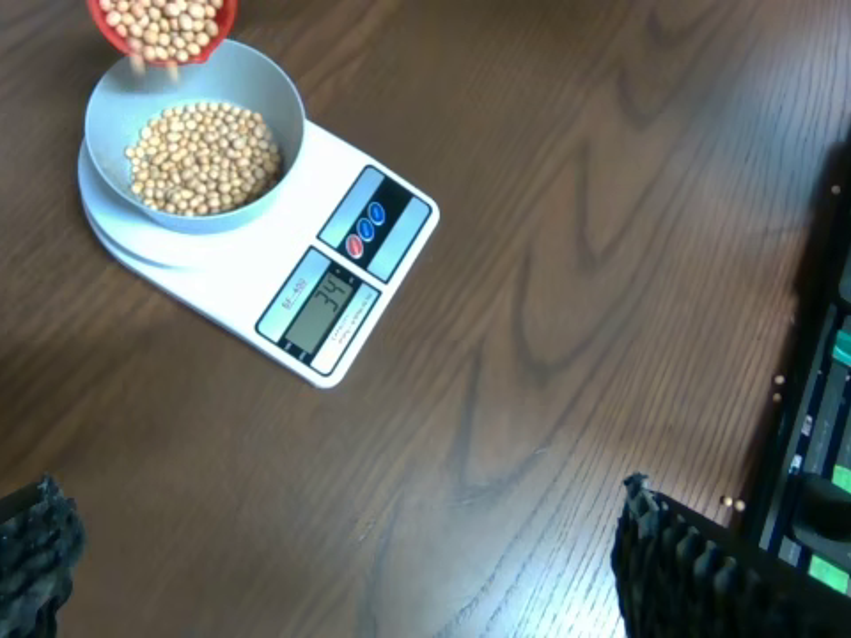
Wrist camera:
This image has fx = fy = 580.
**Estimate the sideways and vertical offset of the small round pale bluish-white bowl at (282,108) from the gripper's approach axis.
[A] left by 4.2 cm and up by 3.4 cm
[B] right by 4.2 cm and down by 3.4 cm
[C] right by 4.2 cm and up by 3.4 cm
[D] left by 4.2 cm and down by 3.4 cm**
A

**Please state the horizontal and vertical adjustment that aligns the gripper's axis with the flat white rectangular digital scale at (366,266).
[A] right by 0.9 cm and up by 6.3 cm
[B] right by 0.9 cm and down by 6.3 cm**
B

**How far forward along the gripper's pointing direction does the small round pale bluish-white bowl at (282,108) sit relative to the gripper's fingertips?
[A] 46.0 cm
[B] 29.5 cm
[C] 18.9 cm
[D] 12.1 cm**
B

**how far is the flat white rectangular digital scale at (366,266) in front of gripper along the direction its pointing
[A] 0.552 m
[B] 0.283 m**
B

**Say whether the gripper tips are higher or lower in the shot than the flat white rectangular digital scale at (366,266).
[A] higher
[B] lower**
B

